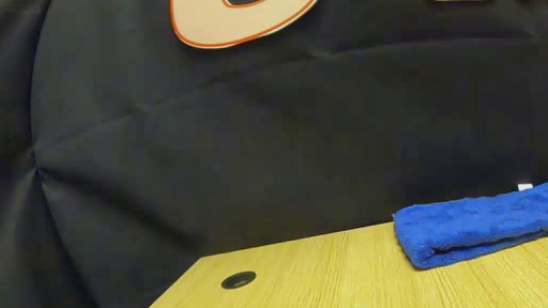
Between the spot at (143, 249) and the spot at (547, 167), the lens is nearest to the spot at (547, 167).
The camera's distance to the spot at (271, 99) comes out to 0.553 meters.
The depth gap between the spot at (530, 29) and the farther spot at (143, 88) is 0.189 meters.
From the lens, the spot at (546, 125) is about 0.438 meters away.
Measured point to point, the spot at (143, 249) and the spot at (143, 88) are 0.340 meters apart.
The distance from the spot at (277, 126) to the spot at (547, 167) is 0.465 meters.
